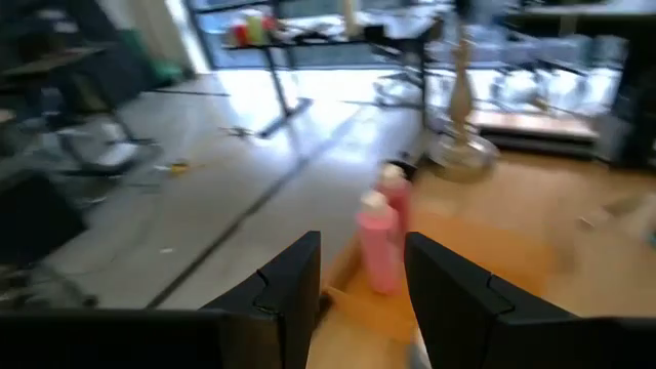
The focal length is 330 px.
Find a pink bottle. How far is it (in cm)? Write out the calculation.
Position in the image: (376, 215)
Endpoints: (361, 244), (396, 241)
Apparent size = √((396 − 361)² + (244 − 241)²) = 35 px
Physical size ≈ 4.5 cm
Depth = focal length × physical size / apparent size = 330 × 4.5 / 35 = 42.4 cm
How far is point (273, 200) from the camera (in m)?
2.17
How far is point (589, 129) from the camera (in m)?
0.68
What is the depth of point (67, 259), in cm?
207.2
